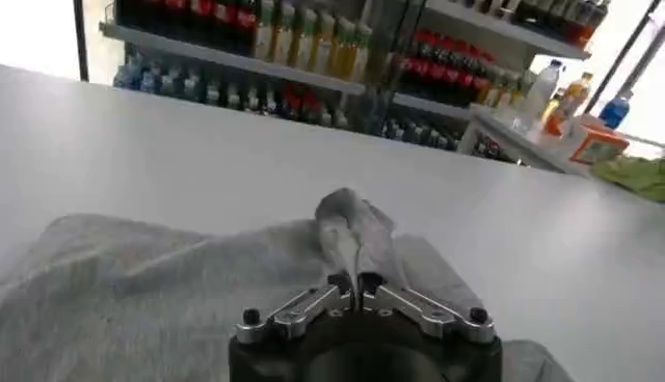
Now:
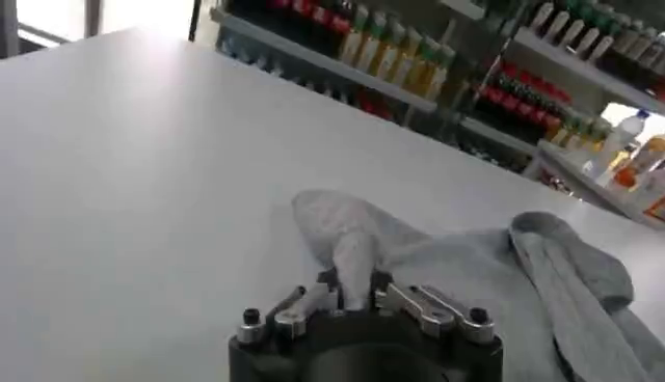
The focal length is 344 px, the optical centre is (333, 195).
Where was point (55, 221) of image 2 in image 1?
out of view
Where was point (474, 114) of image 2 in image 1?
[404, 89]
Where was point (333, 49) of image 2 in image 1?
[246, 47]
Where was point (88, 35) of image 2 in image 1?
out of view
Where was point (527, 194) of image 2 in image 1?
[438, 169]
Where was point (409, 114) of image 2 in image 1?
[344, 102]
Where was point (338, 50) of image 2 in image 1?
[251, 47]
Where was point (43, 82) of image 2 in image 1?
out of view
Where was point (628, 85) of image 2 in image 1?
[545, 36]
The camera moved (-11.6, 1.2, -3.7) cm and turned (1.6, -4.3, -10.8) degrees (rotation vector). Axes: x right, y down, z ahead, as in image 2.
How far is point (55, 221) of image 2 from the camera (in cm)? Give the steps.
In image 1: out of view, so can't triangulate
Depth by eye ≈ 18.5 cm
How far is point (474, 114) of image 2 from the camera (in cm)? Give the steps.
In image 1: (404, 89)
Lens distortion: small
Corrected for the turn = (404, 89) rotated by (-1.6, 4.3, 10.8) degrees = (449, 115)
Parallax in x = 449 − 474 = -25 px
Pixels from centre = 449 − 333 = 116 px
Depth = (focal length × move right − pixels from centre × move ahead) / parallax = (344 × (-11.6) − 116 × (-3.7)) / (-25) = (-3990.4 − (-429.2)) / (-25) = -3561.2 / (-25) = 142.4 cm
